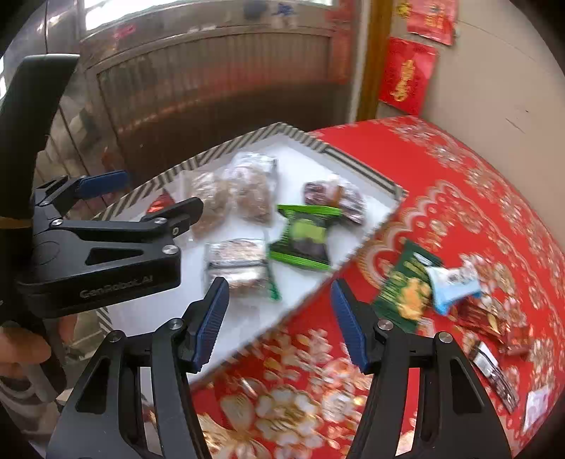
Which is further into the scene, pixel 230,343 or pixel 385,340? Format: JSON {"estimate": "pixel 230,343"}
Which is further into the scene, pixel 146,67 or pixel 419,333? Format: JSON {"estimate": "pixel 146,67"}
Which is further into the scene, pixel 366,79 or pixel 159,255? Format: JSON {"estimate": "pixel 366,79"}
